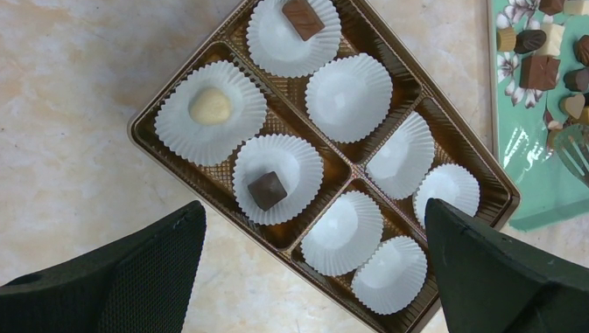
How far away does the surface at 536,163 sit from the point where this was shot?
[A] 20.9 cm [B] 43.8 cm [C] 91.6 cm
[B]
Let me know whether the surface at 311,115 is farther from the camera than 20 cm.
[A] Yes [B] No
[A]
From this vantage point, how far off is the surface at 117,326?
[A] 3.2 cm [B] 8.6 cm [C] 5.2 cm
[B]
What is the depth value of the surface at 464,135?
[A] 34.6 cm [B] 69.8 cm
[A]
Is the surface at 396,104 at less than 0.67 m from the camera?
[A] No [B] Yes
[B]
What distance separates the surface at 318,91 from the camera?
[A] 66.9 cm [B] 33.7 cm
[B]
